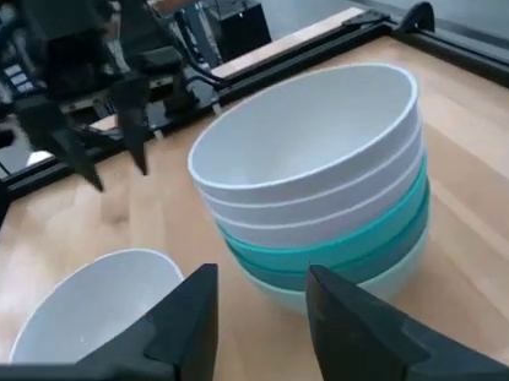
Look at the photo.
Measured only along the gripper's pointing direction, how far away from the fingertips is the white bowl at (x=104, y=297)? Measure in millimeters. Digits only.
222
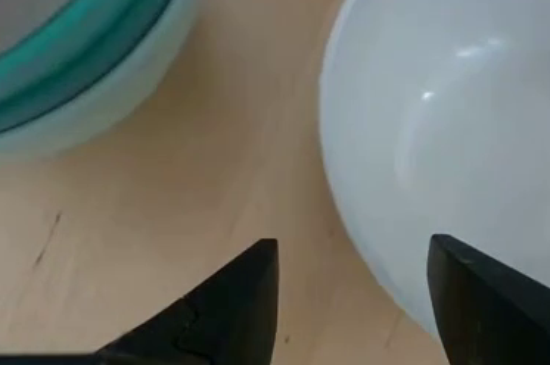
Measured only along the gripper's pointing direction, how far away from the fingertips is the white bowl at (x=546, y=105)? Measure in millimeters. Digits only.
94
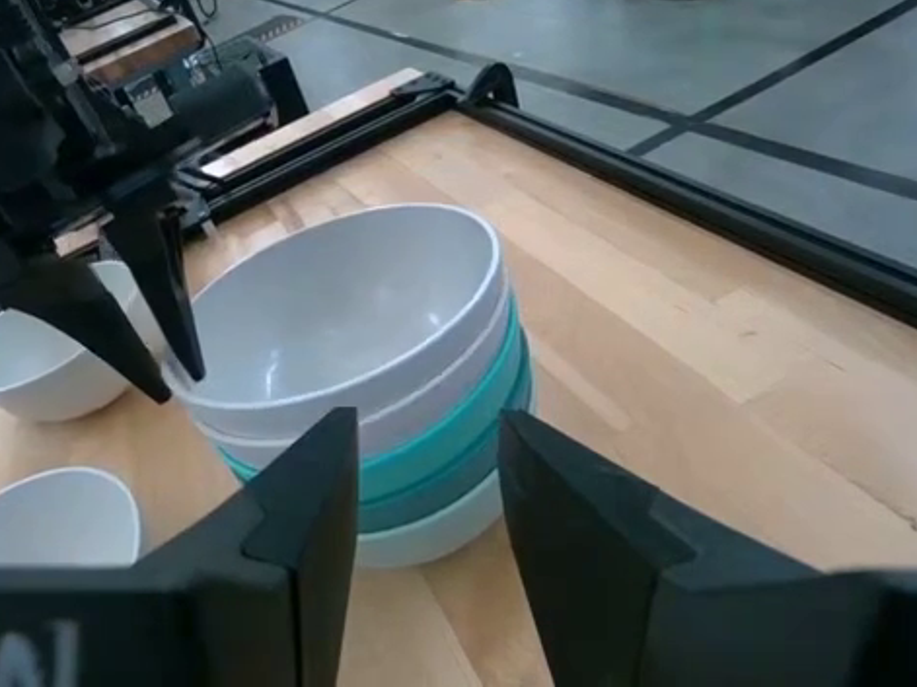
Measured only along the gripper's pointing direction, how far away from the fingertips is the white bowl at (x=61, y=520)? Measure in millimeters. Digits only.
198
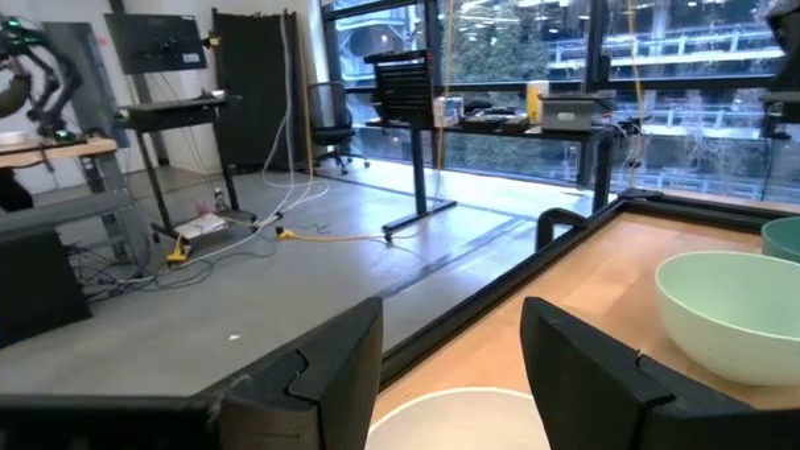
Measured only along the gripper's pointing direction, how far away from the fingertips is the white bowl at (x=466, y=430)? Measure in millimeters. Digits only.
116
